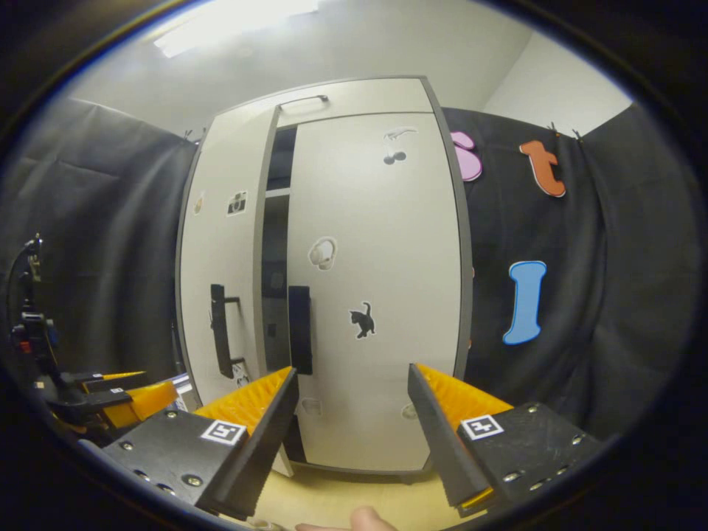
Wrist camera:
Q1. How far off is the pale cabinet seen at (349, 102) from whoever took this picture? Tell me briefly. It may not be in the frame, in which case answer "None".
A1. 0.360 m.

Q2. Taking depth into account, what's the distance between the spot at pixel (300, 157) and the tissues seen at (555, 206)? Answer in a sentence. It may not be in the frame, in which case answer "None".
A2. None

